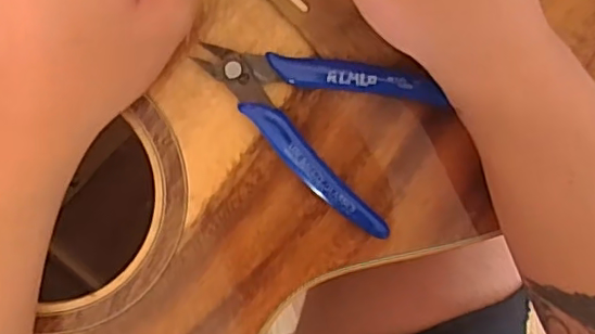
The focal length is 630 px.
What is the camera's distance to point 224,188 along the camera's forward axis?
300mm

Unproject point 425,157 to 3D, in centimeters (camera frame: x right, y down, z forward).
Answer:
(6.1, -0.4, 30.2)

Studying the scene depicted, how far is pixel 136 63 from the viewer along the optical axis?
9.86 inches

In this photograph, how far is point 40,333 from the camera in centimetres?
30.0

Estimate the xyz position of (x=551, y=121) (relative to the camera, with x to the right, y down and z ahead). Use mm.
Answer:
(99, -18, 245)

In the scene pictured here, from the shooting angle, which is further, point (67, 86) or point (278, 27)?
point (278, 27)

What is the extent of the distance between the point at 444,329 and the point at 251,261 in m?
0.16

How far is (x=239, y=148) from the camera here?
299 millimetres

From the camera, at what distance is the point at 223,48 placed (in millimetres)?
290

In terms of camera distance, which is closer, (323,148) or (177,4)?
(177,4)

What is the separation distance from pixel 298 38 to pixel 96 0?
9.9 centimetres

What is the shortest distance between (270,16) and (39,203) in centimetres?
13.0

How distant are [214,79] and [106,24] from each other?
0.07 metres

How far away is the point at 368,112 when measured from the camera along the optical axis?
0.982 ft

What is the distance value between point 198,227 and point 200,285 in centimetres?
2.9

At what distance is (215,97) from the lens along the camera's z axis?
294 mm

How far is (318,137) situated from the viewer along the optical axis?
0.30 m

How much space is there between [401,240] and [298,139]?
0.07 metres

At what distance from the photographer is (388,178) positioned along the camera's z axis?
1.002 feet

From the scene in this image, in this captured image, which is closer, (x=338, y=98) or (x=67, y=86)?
(x=67, y=86)

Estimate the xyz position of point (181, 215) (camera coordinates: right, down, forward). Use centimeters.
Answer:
(-5.5, 2.3, 30.0)
